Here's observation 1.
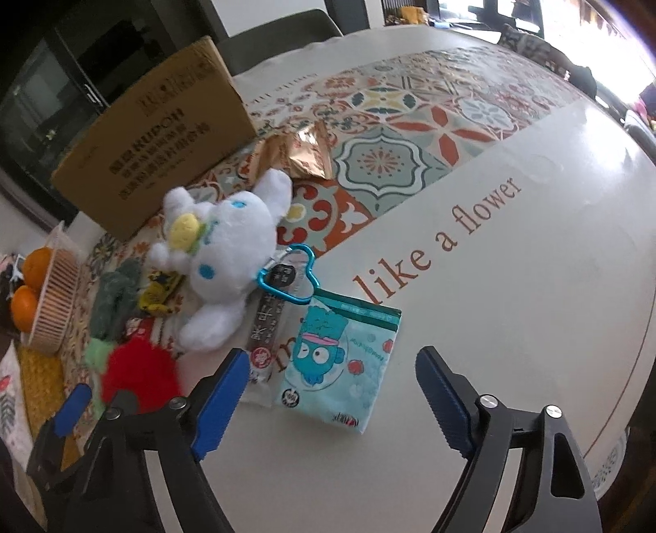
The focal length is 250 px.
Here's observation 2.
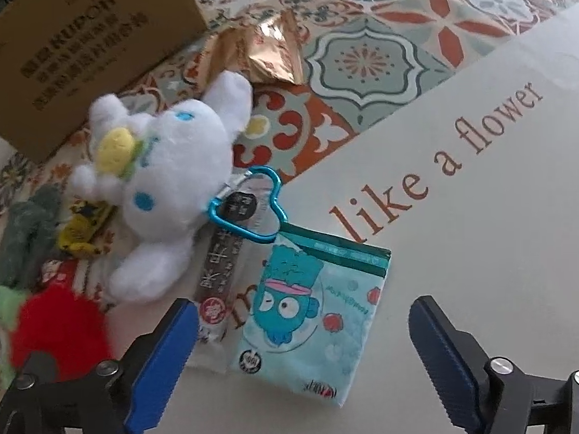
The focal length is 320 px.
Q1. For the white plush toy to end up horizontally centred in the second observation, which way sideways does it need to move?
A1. right

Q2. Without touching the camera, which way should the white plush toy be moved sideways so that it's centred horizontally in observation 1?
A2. right

